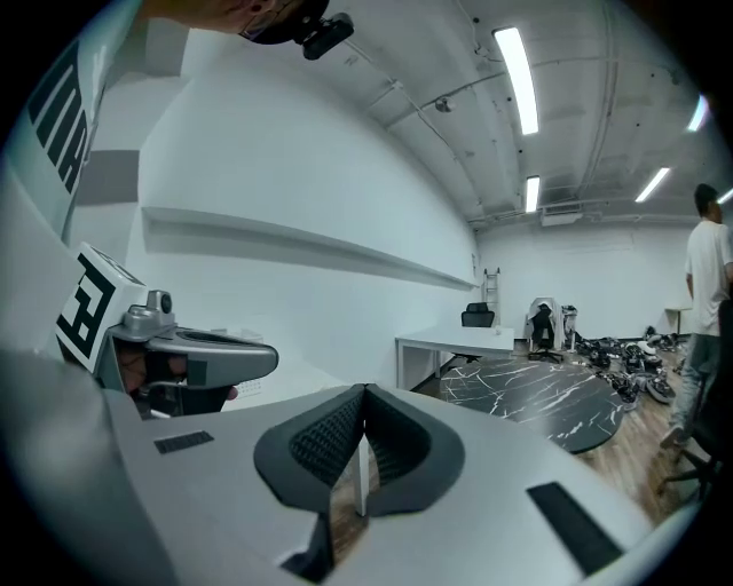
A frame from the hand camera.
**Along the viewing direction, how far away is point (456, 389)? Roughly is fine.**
0.6 metres

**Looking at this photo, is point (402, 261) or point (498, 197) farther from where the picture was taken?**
point (498, 197)

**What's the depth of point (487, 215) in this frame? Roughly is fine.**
3.3 metres

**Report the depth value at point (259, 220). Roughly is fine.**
0.7 metres

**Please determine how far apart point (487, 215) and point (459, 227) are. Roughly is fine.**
1.1 metres

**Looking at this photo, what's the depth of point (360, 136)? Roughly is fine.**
1.2 metres

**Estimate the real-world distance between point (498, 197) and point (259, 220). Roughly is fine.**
4.3 metres

